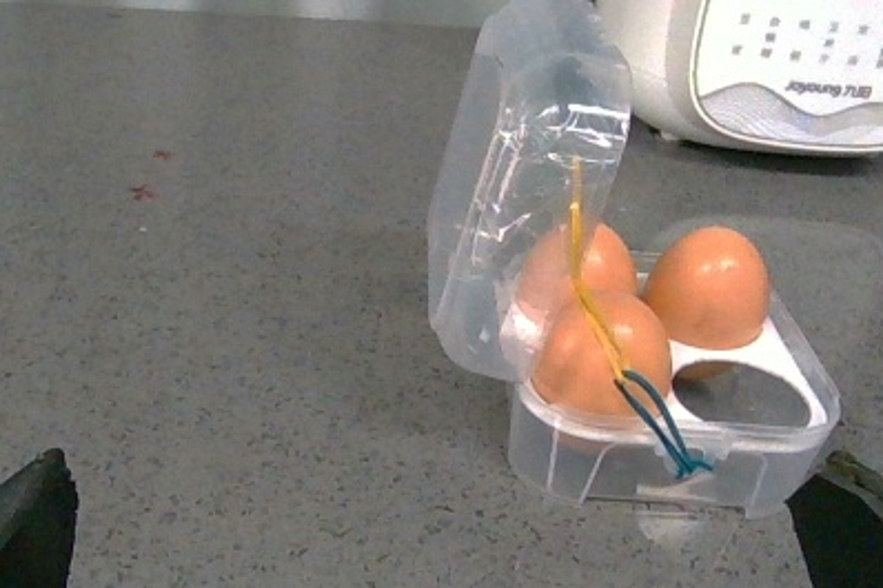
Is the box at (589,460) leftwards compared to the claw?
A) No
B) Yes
A)

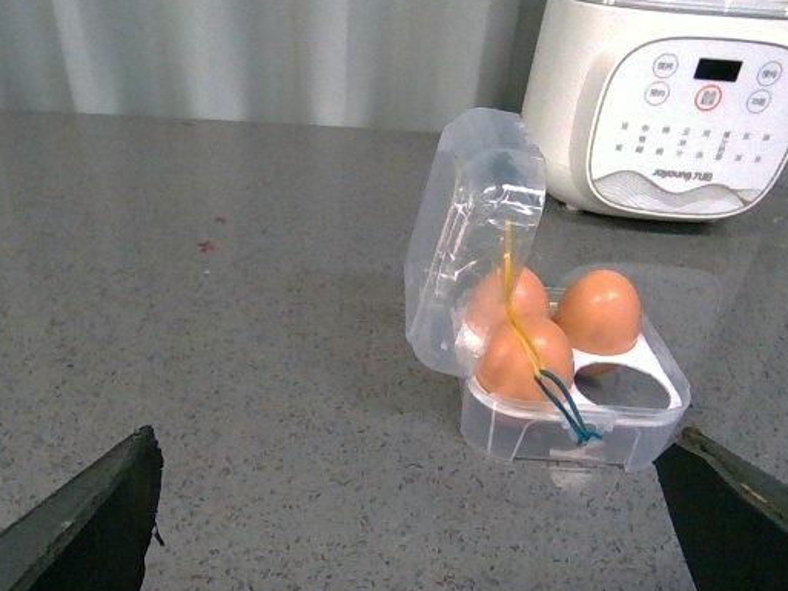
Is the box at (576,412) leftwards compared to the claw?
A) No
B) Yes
A)

